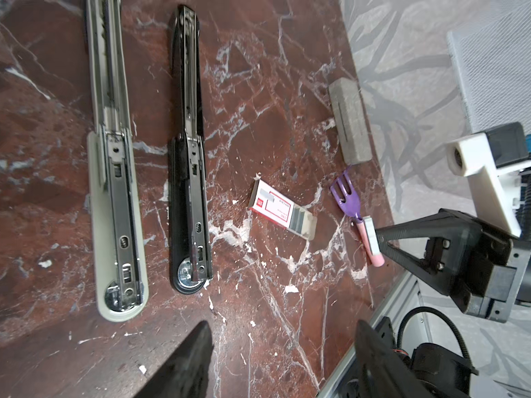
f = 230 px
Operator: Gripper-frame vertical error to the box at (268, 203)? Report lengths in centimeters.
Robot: down by 5.3
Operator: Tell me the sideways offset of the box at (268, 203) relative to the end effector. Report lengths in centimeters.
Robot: left by 1.5
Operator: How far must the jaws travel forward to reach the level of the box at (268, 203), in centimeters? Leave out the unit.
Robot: 21.9
